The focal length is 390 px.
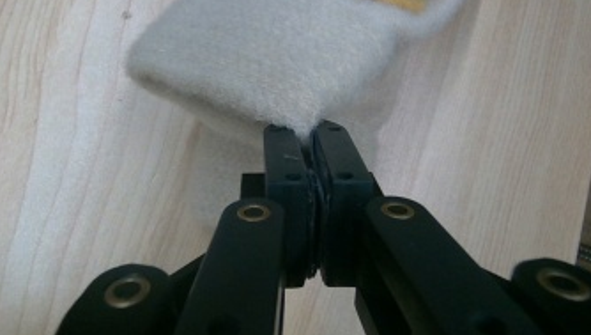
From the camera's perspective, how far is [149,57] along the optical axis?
0.389 feet

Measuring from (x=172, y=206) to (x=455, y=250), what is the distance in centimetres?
12.6

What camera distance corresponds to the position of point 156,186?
0.164 m

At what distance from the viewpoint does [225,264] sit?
6.4 centimetres

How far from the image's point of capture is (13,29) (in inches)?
6.52

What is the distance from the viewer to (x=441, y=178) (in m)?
0.182

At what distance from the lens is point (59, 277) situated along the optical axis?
0.154 metres

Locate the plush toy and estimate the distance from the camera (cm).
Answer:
(282,45), 12.2 cm

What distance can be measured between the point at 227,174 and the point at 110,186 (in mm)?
50

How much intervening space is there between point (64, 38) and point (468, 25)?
0.194 m

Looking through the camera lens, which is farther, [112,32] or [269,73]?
[112,32]

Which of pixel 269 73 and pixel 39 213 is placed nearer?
pixel 269 73

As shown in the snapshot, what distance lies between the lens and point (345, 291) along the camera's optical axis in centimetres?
16.8

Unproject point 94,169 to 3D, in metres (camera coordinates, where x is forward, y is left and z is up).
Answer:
(0.162, 0.087, -0.001)

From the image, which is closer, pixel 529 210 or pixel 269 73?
pixel 269 73

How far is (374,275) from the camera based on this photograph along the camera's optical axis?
3.11 inches

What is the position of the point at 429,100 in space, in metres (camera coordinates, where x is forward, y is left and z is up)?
(0.187, -0.064, 0.032)

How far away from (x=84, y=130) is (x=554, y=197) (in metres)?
0.219
